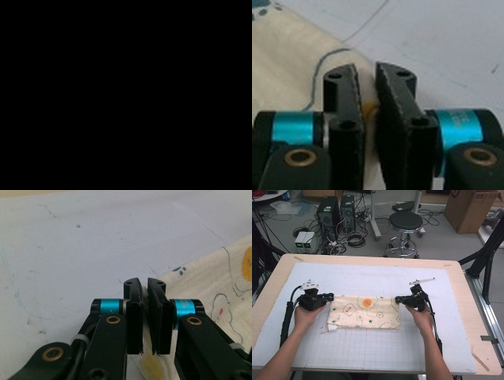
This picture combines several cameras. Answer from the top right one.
Q: Please report the distance between the lens and pixel (x=252, y=11). (in centimeters) Format: JSON
A: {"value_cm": 16.0}
Q: Camera distance of pixel (x=433, y=119)? (in centimeters) Format: JSON
A: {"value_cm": 8.2}
Q: Roughly how far is pixel (x=292, y=133) from pixel (x=252, y=11) in the actual scene? (in centimeters) Format: JSON
A: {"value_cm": 9.7}
Q: Is the distance from the camera to pixel (x=440, y=61) greater than the distance to pixel (x=409, y=129)? Format: JSON
A: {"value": true}
Q: Along the viewing direction, how far away is pixel (x=447, y=138)? (in centimeters) Format: JSON
A: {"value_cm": 8.3}
Q: How far away from the viewer does pixel (x=292, y=133) sit? (in centimeters) Format: JSON
A: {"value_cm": 8.2}
Q: Can you tell how far pixel (x=287, y=169) is from the camera? (in centimeters) Format: JSON
A: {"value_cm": 6.5}
Q: Estimate, in the real 3D scene, the distance from pixel (x=409, y=129) to pixel (x=433, y=119). (in centimeters) Format: JSON
A: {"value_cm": 0.7}
